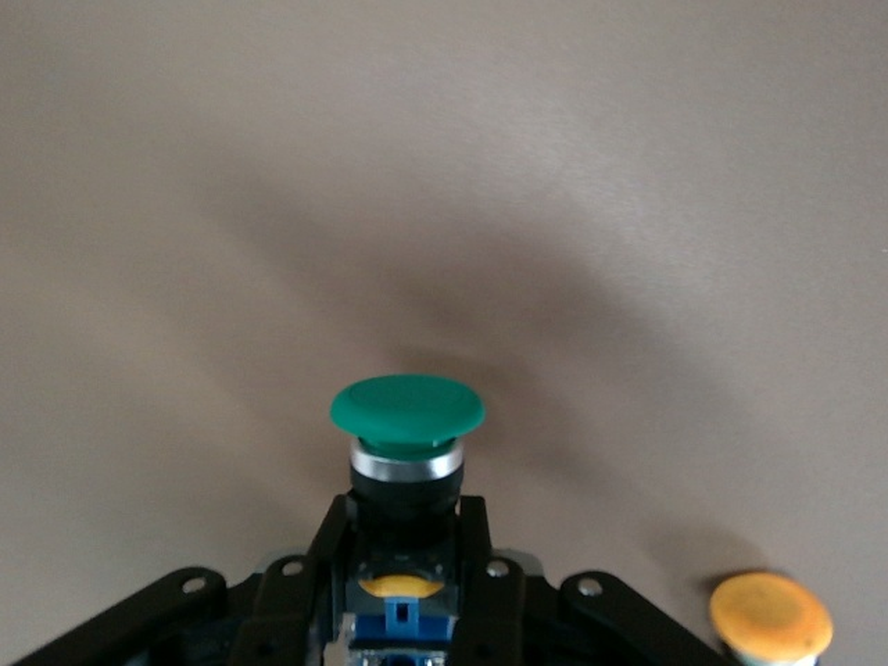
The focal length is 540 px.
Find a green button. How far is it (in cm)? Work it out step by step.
Location: (405, 416)
Edge pixels: (330, 416), (483, 416)
Span in the image = 483 - 330 = 153 px
Actual span ≈ 3.9 cm
Distance from the camera = focal length * actual span / span in the image = 540 * 3.9 / 153 = 13.8 cm
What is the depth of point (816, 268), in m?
0.190
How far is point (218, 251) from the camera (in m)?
0.214
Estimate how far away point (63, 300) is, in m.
0.227
